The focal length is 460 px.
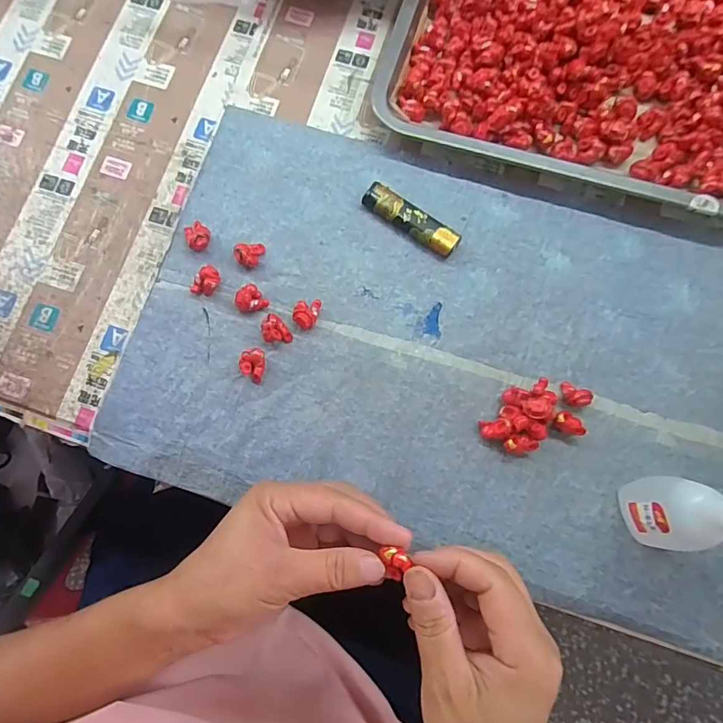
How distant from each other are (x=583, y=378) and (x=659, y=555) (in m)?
0.13

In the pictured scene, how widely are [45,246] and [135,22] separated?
0.709ft

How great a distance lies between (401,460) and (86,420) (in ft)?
0.75

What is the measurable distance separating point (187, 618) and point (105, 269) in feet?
0.86

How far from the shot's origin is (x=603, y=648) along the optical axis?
94.0 centimetres

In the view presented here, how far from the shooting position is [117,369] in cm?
32.3

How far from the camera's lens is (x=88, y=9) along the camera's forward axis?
0.41m

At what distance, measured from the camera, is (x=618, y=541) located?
0.32 metres

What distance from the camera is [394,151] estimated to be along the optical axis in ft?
1.29

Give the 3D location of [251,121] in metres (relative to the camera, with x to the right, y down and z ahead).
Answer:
(-0.094, -0.195, 0.393)

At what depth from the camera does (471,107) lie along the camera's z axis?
15.68 inches

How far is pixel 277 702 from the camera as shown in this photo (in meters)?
0.30

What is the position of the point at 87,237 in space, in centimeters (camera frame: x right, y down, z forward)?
(-21.7, -9.6, 35.1)

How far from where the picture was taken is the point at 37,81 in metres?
0.39

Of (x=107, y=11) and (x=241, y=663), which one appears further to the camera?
(x=107, y=11)

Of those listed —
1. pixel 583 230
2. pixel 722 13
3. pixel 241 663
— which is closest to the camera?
pixel 241 663

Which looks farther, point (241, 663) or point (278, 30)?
point (278, 30)

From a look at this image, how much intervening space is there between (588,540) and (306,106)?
396mm

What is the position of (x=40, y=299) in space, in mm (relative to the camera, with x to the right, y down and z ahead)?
(-247, -46, 333)

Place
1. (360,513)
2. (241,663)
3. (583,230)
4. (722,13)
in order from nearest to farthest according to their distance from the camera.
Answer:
(360,513) → (241,663) → (583,230) → (722,13)

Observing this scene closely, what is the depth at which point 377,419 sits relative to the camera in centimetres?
33.2

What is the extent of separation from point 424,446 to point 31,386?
290 mm

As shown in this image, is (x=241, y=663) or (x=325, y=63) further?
(x=325, y=63)
